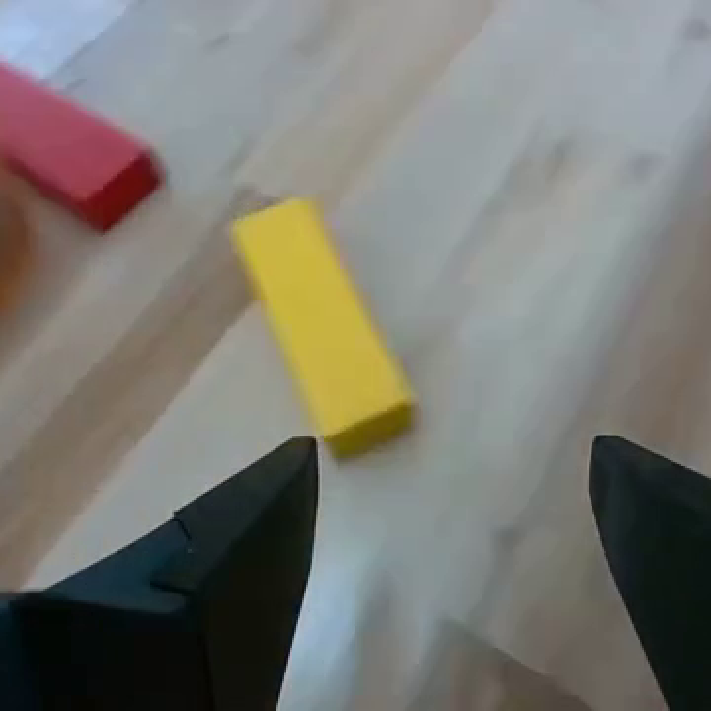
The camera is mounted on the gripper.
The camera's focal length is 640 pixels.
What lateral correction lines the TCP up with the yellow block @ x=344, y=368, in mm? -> Close to 23 millimetres to the left.
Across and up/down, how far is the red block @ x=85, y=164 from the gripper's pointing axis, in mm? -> It's 108 millimetres to the left and 45 millimetres up in the gripper's frame.
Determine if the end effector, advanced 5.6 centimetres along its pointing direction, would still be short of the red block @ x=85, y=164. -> yes
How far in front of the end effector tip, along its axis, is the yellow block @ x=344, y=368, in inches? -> Approx. 2.2 inches.
